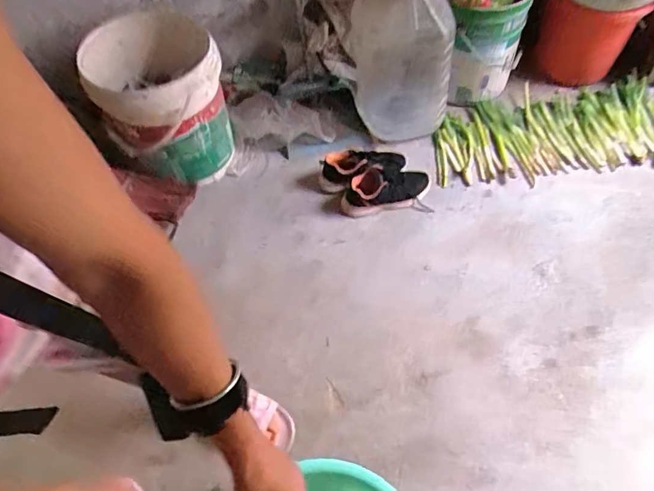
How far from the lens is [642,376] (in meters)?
0.986

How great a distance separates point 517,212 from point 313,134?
0.613 m

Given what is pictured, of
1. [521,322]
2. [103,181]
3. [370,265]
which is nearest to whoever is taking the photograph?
[103,181]

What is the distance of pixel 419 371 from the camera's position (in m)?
1.044

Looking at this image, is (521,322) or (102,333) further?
(521,322)

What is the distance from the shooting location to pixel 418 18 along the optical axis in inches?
45.18

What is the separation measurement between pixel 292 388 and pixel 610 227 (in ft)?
2.916

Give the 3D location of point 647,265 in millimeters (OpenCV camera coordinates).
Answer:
(788, 50, 1112)

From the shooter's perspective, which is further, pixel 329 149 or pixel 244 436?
pixel 329 149

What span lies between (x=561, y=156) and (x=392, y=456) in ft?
3.105

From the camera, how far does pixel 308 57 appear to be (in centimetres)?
141.9

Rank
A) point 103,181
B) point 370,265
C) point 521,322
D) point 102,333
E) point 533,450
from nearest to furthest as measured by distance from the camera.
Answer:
point 103,181
point 102,333
point 533,450
point 521,322
point 370,265

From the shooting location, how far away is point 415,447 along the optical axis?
38.53 inches

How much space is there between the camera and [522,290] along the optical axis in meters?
1.111

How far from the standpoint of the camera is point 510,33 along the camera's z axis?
1.216 m

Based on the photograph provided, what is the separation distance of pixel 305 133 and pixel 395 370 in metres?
0.733

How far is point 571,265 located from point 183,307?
3.471 ft

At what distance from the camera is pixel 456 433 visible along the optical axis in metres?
0.972

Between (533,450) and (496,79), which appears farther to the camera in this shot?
(496,79)

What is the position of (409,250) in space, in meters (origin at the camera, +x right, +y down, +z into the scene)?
(0.211, 0.012, 1.197)

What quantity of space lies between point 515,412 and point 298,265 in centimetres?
61.9

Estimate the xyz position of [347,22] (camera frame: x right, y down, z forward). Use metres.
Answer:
(0.057, -0.604, 1.294)

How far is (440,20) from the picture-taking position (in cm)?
113.3
